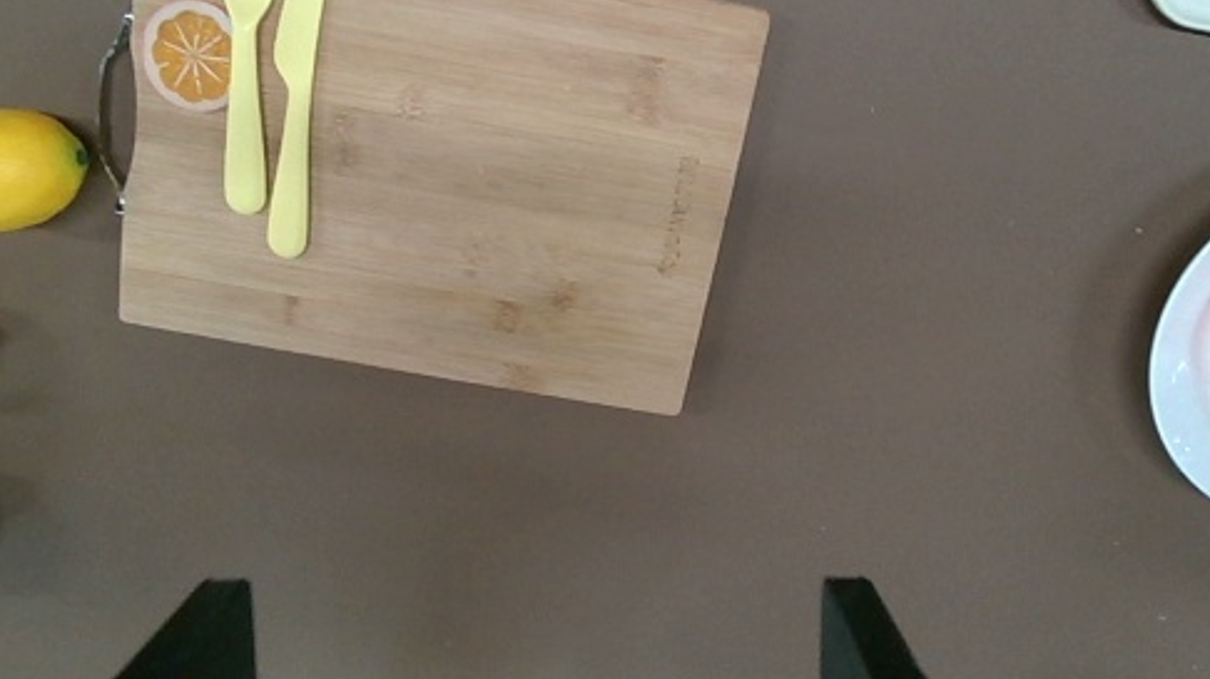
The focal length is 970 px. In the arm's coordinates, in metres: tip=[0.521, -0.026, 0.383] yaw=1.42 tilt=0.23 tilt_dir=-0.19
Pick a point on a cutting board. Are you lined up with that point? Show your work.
Cutting board: pixel (529, 125)
Going straight down, the gripper lands at: (584, 132)
Gap right in the picture ≈ -0.029 m
Gap up in the picture ≈ 0.005 m
Picture right, in the arm's axes = (cos(yaw), sin(yaw)) = (cos(1.42), sin(1.42)) = (0.150, 0.989)
Picture up, in the arm's axes = (-sin(yaw), cos(yaw)) = (-0.989, 0.150)
Move = gap right × picture right + gap up × picture up = -0.029 × (0.150, 0.989) + 0.005 × (-0.989, 0.150) = (-0.009, -0.028) m
New position = tip + move = (0.521, -0.026) + (-0.009, -0.028) = (0.512, -0.054) m
Distance to move = √((-0.009)² + (-0.028)²) = 0.029 m
Lined up (within 0.02 m)? 0.029 ≥ 0.02, so no
